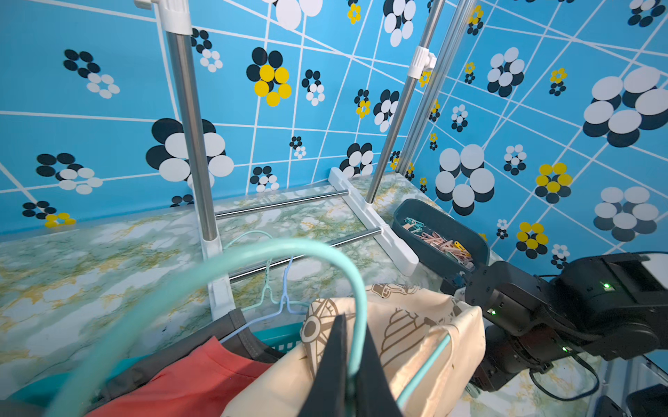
what depth is the spot at pixel (421, 14) at
Answer in a sentence.
=> From the look of it, the spot at pixel (421, 14) is 659 mm from the camera.
what depth is the spot at pixel (73, 125) at
Answer in a sentence.
=> From the look of it, the spot at pixel (73, 125) is 397 mm from the camera.
what depth is the spot at pixel (546, 267) at
Answer in a sentence.
=> From the look of it, the spot at pixel (546, 267) is 671 mm from the camera.
what depth is the spot at pixel (619, 127) at
Answer in a sentence.
=> From the look of it, the spot at pixel (619, 127) is 516 mm from the camera.
what depth is the spot at pixel (149, 264) at
Answer in a sentence.
=> From the look of it, the spot at pixel (149, 264) is 419 mm from the camera.
what depth is the spot at pixel (225, 373) at
Answer in a sentence.
=> From the look of it, the spot at pixel (225, 373) is 253 mm from the camera.
